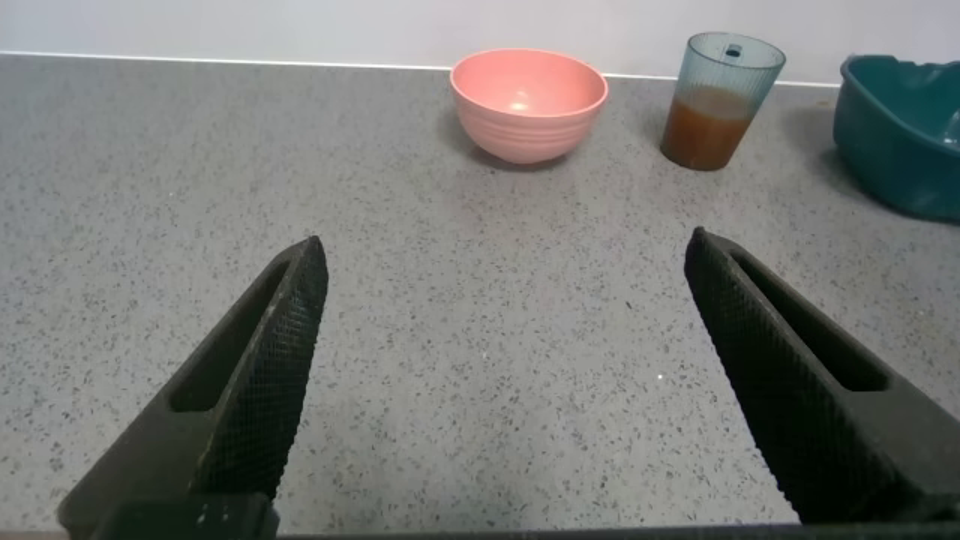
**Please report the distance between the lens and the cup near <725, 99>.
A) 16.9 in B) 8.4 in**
A

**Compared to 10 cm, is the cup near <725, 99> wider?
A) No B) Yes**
A

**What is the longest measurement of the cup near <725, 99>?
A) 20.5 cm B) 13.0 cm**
B

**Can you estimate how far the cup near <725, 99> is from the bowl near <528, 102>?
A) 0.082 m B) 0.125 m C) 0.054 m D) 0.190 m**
D

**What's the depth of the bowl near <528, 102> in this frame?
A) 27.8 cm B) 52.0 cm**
B

